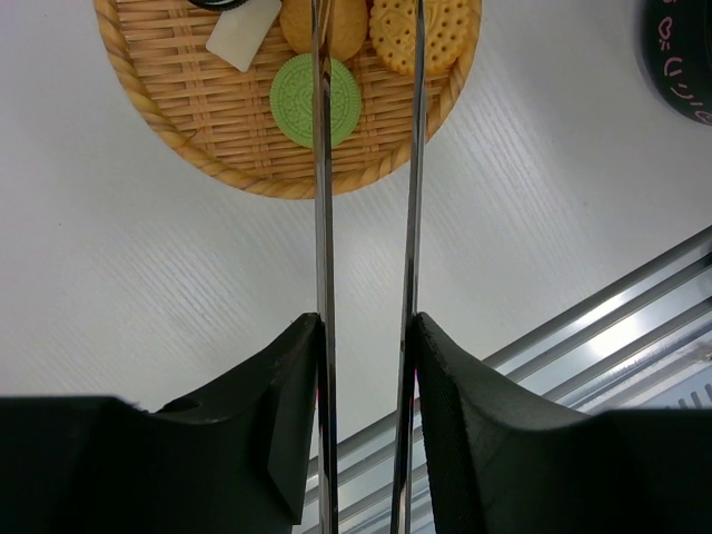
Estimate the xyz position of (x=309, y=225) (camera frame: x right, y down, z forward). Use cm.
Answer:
(-3.0, -2.5, 25.4)

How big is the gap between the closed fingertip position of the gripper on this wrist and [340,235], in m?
0.115

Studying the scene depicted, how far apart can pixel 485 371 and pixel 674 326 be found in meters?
0.272

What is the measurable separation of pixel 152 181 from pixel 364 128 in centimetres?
12.1

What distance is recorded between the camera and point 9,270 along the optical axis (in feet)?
0.819

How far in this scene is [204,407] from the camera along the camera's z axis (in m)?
0.072

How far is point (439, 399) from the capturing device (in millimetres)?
92

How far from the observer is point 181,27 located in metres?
0.205

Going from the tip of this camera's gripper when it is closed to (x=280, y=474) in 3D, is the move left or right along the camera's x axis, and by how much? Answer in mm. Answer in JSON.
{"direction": "left", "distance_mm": 17}

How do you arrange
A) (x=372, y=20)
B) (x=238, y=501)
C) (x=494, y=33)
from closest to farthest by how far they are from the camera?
(x=238, y=501) < (x=372, y=20) < (x=494, y=33)

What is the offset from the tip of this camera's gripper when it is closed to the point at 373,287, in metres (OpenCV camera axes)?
(0.006, -0.007, 0.119)

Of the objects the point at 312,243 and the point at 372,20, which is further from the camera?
the point at 312,243

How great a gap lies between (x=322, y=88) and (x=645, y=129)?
189mm

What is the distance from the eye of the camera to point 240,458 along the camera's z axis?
0.060m

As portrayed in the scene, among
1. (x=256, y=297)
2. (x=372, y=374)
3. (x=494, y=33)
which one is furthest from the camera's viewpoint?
(x=372, y=374)

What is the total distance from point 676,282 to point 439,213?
168 mm

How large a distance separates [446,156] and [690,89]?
12.2cm

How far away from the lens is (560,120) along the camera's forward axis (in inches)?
9.65

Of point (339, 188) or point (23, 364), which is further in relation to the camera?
point (23, 364)

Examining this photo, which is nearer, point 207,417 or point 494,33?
point 207,417

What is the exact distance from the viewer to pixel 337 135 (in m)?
0.217

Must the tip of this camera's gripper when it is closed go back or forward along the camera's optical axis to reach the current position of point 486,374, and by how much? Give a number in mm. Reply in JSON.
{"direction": "back", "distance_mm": 57}

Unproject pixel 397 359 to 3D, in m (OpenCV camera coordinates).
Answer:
(0.024, 0.061, 0.286)

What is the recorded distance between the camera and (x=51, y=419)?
0.110 ft

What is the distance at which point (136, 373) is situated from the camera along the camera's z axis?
0.904ft

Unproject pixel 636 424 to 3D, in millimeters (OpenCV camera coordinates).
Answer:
(21, 12, 32)
